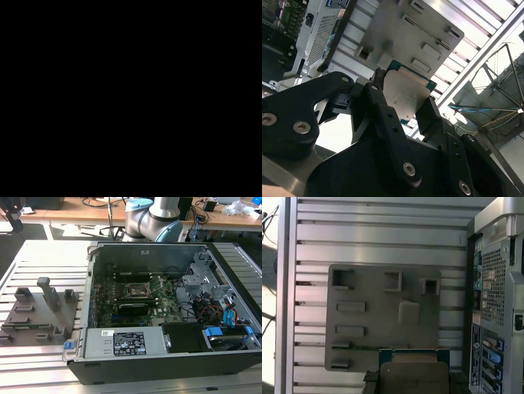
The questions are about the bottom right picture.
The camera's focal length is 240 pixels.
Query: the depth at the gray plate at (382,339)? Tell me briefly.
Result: Maybe 18.1in.
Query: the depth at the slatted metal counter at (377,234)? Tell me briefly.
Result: Maybe 18.1in.
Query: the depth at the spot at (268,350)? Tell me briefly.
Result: Maybe 51.8in.
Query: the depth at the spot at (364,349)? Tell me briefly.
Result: Maybe 17.8in.
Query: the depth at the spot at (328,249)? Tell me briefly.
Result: Maybe 18.1in.
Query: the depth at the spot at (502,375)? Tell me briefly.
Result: Maybe 12.4in.
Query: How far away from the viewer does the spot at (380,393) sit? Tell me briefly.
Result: Close to 5.5in.
